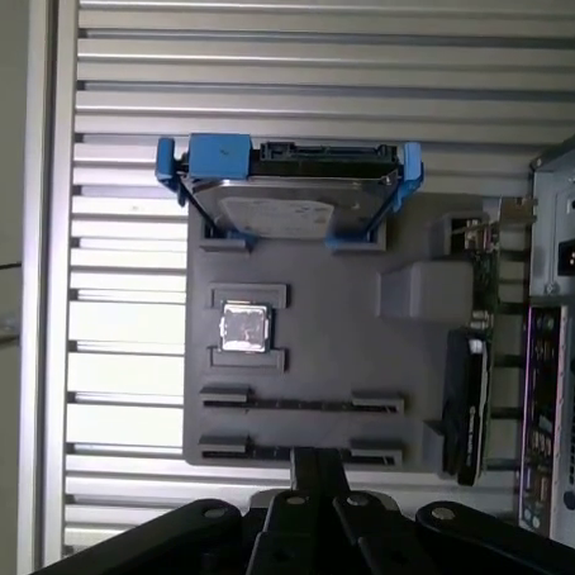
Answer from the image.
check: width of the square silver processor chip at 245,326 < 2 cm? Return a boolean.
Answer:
false
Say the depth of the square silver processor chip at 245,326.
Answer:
35.8 cm
